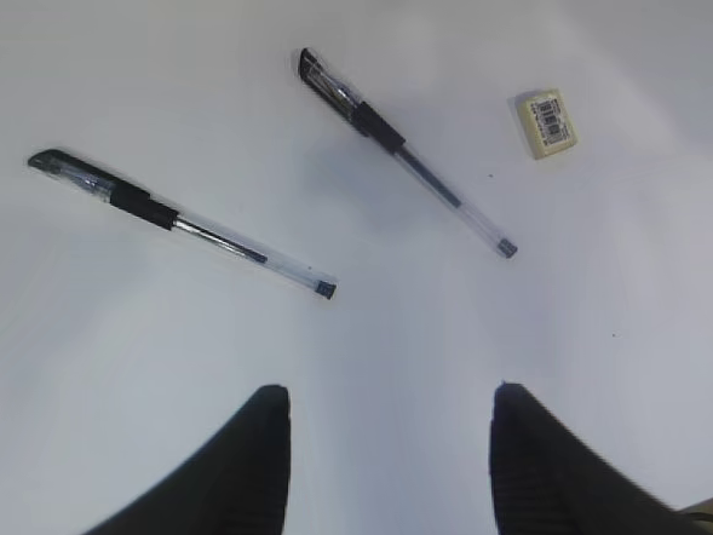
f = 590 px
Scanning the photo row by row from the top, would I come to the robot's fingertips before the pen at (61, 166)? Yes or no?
No.
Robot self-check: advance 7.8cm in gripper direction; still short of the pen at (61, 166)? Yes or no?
Yes.
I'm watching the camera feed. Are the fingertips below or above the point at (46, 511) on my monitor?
Above.
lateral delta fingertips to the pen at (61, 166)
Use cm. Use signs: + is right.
-15.0
